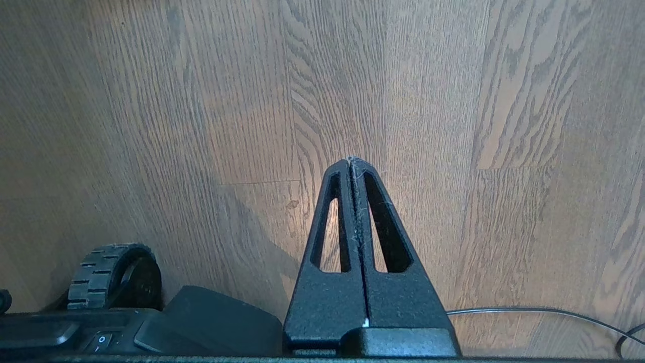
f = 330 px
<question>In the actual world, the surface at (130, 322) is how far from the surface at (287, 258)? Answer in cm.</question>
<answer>24.0 centimetres</answer>
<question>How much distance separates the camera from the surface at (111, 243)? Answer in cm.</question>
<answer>53.3 centimetres</answer>
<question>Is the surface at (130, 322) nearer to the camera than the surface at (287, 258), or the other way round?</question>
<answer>the surface at (130, 322)</answer>
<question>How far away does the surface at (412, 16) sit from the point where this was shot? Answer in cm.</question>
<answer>38.8 centimetres</answer>
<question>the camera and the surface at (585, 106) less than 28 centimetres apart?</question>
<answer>no</answer>
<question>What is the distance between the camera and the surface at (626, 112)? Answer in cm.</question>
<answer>43.6 centimetres</answer>
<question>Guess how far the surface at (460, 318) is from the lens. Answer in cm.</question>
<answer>57.5 centimetres</answer>
